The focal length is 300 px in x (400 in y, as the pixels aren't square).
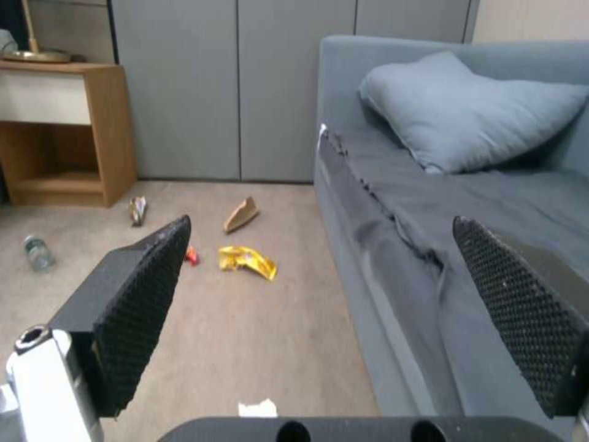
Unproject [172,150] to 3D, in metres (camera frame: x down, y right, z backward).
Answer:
(-0.276, -0.644, -1.547)

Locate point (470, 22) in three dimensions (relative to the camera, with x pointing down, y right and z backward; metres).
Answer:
(-0.728, 0.852, -1.450)

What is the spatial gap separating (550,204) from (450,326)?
53.6cm

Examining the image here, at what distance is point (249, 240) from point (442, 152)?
68.8 centimetres

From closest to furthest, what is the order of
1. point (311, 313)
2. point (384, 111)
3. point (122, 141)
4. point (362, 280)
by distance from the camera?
1. point (362, 280)
2. point (311, 313)
3. point (384, 111)
4. point (122, 141)

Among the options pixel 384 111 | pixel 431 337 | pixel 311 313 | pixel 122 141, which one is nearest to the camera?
pixel 431 337

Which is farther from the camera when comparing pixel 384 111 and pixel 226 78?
pixel 226 78

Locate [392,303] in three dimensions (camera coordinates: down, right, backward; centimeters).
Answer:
(9.7, 15.0, -46.8)

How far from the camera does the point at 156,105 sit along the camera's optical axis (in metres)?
1.466

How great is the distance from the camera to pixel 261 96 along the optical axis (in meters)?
1.509

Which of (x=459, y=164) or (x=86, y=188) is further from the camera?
(x=86, y=188)

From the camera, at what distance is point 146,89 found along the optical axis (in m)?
1.434

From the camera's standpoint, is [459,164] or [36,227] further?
[36,227]

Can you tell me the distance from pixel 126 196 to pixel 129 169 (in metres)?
0.126

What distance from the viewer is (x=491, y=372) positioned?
0.302 m

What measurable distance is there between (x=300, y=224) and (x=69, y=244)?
2.804 ft

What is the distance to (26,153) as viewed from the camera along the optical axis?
1262 millimetres

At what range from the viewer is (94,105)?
3.825 ft

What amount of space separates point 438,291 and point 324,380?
358mm

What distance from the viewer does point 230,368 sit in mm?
661

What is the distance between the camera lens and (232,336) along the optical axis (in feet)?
2.417

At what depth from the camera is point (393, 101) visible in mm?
1031

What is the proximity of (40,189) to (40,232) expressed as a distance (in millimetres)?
240
